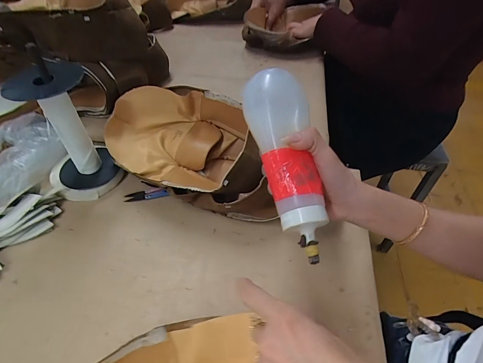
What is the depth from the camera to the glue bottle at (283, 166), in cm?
30.8
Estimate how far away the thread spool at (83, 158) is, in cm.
45.3
